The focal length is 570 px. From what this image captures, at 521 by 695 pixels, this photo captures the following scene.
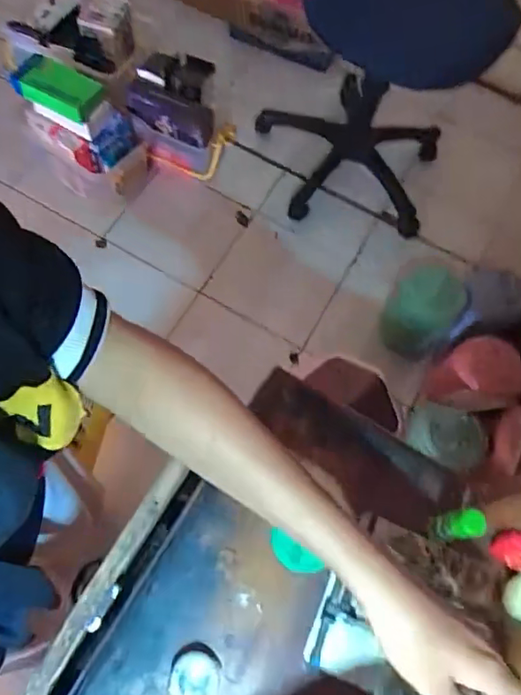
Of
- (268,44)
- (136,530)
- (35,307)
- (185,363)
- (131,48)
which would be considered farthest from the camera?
(268,44)

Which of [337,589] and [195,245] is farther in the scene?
[195,245]

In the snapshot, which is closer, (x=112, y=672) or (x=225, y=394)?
(x=225, y=394)

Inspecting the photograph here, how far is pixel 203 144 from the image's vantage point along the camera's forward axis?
134.9cm

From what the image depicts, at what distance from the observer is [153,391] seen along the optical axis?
1.187 ft

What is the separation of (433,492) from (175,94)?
43.95 inches

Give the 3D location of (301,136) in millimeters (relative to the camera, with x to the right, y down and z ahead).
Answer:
(106, -548, 1487)

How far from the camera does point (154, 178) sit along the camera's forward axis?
1.426m

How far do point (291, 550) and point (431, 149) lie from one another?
1423 mm

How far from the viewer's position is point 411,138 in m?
1.544

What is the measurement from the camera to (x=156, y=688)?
441 mm

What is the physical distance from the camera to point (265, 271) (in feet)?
4.865

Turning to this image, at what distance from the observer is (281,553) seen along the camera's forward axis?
0.472 m

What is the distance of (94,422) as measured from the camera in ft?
3.371

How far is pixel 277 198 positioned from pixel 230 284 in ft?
0.892

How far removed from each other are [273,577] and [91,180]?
3.733 feet

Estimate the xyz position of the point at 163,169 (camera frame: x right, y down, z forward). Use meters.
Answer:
(-0.244, -0.448, 1.431)

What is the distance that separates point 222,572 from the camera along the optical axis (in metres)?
0.480

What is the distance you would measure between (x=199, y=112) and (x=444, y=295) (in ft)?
2.436

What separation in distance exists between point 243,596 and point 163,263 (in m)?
1.071

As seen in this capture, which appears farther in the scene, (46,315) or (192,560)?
(192,560)

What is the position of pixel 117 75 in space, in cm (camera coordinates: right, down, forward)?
(-33.5, -63.8, 132.3)

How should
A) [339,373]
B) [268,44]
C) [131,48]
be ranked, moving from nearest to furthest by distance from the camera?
[339,373], [131,48], [268,44]
